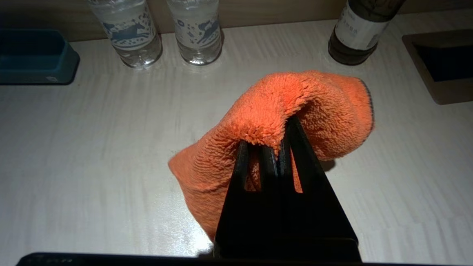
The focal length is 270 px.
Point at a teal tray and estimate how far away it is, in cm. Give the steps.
Location: (26, 56)
Endpoints: (32, 28), (32, 85)
Size in the image = 85 - 28 = 57 px
Actual size ≈ 7.5 cm
Distance from the camera = focal length · actual size / size in the image = 270 · 7.5 / 57 = 35.5 cm
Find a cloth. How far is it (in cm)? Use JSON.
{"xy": [312, 107], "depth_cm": 13.5}
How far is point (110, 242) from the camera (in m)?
0.291
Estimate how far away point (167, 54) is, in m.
0.404
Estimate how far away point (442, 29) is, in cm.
44.8
